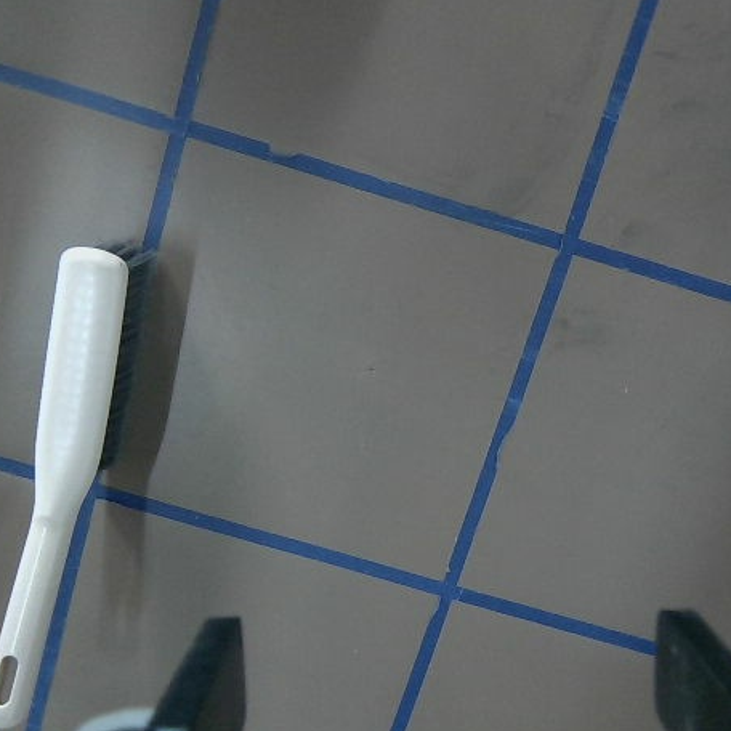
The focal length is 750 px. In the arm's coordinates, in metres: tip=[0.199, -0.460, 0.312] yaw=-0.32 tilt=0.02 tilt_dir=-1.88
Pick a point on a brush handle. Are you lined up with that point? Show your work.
Brush handle: at (84, 347)
Spot straight below the gripper: (414, 397)
Offset right in the picture ≈ -0.183 m
Offset up in the picture ≈ 0.043 m
Picture right, in the arm's axes = (cos(yaw), sin(yaw)) = (cos(-0.32), sin(-0.32)) = (0.949, -0.315)
Picture up, in the arm's axes = (-sin(yaw), cos(yaw)) = (0.315, 0.949)
Move = offset right × picture right + offset up × picture up = -0.183 × (0.949, -0.315) + 0.043 × (0.315, 0.949) = (-0.160, 0.098) m
New position = tip + move = (0.199, -0.460) + (-0.160, 0.098) = (0.039, -0.362) m
Distance to move = √((-0.160)² + 0.098²) = 0.188 m
Lined up (within 0.02 m)? 0.188 ≥ 0.02, so no
